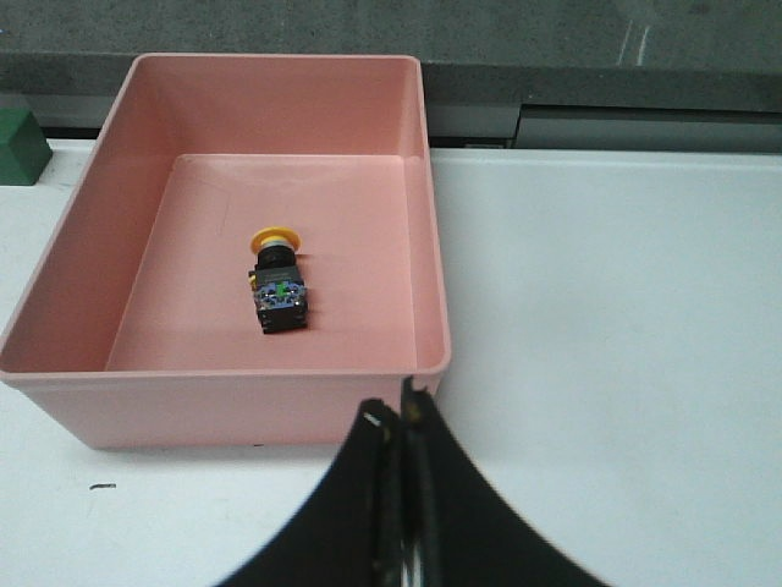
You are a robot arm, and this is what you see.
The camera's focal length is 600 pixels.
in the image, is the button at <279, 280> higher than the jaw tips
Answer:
Yes.
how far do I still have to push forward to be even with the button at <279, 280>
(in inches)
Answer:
About 12.4 in along the axis.
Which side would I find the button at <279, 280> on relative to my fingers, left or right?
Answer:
left
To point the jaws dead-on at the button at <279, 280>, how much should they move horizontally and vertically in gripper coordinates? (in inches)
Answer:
The alignment correction needed for the button at <279, 280> in the gripper frame is 3.3 in to the left and 3.3 in down.
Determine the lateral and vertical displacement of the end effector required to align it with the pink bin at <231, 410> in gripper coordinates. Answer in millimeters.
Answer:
Go 94 mm to the left and 121 mm down.
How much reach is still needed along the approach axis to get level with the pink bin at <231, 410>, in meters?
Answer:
Close to 0.200 m.
